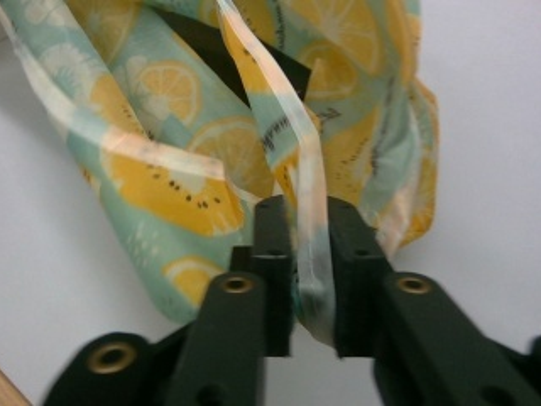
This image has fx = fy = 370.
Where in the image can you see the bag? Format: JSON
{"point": [166, 178]}
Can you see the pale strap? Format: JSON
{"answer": true}
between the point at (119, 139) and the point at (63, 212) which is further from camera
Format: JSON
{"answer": "point at (63, 212)"}
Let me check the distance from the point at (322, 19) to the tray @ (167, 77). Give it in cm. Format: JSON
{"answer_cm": null}
